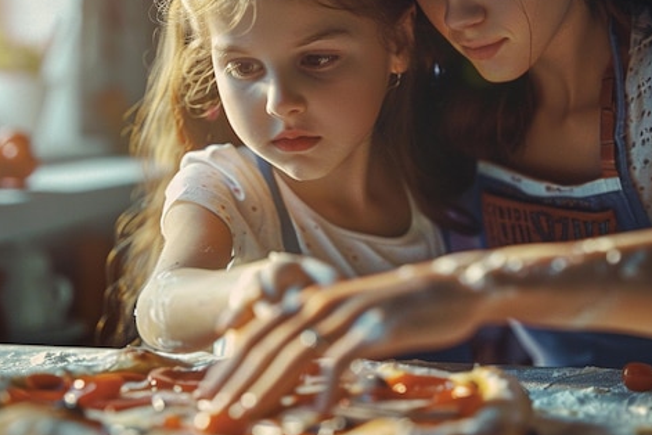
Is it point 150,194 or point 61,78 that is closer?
point 150,194

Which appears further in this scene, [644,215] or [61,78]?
[61,78]

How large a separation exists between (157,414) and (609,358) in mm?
590

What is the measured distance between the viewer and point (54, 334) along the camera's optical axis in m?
2.14

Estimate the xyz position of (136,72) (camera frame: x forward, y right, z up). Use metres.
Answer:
(2.65, -0.47, 0.36)

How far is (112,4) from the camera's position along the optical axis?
252 centimetres

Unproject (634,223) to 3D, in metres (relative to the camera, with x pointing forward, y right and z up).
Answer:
(1.03, 0.30, -0.01)

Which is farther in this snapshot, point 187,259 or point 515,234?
point 515,234

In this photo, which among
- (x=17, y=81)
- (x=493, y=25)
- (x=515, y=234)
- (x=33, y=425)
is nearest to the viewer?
(x=33, y=425)

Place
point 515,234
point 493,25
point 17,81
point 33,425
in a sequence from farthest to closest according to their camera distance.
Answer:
point 17,81 → point 515,234 → point 493,25 → point 33,425

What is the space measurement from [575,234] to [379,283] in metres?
0.48

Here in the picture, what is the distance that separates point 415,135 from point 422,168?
0.12 ft

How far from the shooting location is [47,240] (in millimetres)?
2096

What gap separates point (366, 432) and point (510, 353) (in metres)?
0.62

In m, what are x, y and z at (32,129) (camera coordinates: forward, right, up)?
(2.37, -0.65, 0.20)

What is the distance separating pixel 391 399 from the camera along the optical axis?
72 cm

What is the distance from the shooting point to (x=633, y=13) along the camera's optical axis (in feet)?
3.32

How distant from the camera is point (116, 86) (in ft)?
8.64

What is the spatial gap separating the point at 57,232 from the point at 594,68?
131 cm

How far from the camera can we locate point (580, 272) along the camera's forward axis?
2.08 ft

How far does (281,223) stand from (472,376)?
379 millimetres

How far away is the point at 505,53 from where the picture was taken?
3.12ft

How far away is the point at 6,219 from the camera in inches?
73.3
